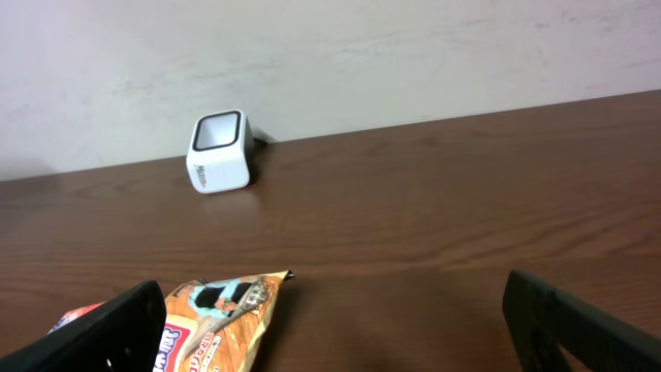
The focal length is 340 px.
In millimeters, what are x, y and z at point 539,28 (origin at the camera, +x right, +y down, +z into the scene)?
(318, -234, 497)

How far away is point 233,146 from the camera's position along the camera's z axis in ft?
1.566

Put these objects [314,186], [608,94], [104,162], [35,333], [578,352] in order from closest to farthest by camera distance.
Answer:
[578,352] < [35,333] < [314,186] < [608,94] < [104,162]

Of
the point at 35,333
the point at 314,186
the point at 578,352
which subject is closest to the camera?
the point at 578,352

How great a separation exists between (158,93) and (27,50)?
0.742ft

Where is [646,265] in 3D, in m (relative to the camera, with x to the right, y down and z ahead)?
(0.256, 0.065, 0.267)

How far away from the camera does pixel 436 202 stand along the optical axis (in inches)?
15.26

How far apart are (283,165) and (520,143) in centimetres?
34.8

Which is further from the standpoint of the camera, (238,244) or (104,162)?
(104,162)

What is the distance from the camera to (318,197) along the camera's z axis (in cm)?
44.2

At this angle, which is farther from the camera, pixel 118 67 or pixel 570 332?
pixel 118 67

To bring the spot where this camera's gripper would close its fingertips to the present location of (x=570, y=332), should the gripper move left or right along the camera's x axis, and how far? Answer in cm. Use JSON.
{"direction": "right", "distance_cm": 5.2}

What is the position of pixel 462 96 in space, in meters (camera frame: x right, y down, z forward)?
(0.224, -0.147, 0.556)

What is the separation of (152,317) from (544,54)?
2.039ft

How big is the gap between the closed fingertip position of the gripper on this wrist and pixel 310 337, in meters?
0.197

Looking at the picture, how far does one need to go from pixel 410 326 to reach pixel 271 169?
1.120 ft

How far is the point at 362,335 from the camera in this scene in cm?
26.3

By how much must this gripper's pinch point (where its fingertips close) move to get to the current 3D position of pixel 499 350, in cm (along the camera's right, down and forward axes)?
(12.1, 8.2, 13.8)

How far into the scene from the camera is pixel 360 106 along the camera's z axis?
1.893 ft

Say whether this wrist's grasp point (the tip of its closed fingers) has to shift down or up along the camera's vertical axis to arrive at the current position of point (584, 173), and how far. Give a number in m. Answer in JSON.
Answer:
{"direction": "up", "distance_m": 0.048}

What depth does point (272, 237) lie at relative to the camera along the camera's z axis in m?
0.390

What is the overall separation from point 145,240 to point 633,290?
1.645 feet

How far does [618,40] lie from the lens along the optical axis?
50.1 cm

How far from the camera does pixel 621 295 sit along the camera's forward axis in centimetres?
25.0

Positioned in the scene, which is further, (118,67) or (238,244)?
(118,67)

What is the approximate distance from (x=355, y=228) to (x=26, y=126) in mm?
698

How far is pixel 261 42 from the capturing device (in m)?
0.534
